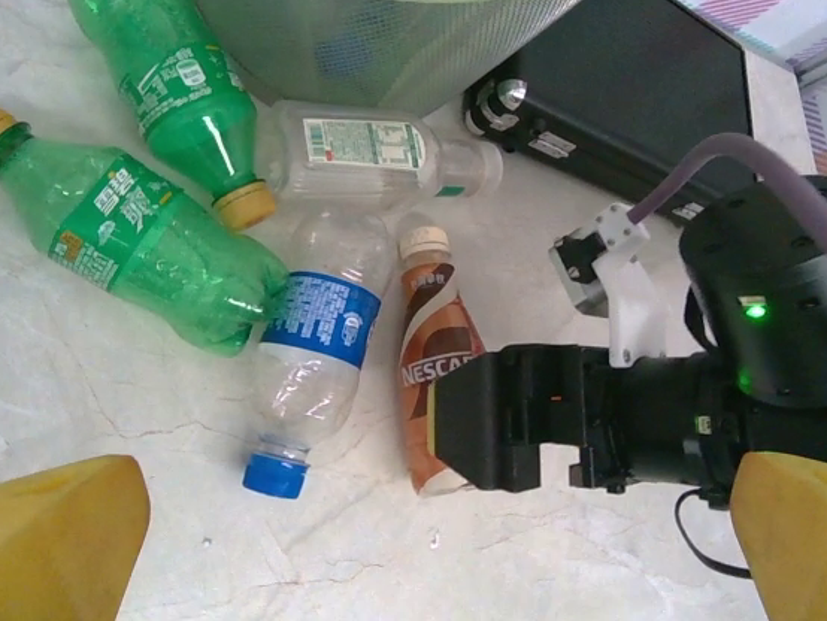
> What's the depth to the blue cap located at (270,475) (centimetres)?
~29.2 centimetres
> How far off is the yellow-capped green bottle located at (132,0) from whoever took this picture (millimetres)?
~298 millimetres
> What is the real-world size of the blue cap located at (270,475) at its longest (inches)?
~1.1 inches
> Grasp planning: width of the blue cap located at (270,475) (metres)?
~0.019 metres
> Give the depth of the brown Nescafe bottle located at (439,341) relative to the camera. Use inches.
~13.6 inches
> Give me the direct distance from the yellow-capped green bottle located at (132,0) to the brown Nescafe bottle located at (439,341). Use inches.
~9.6 inches
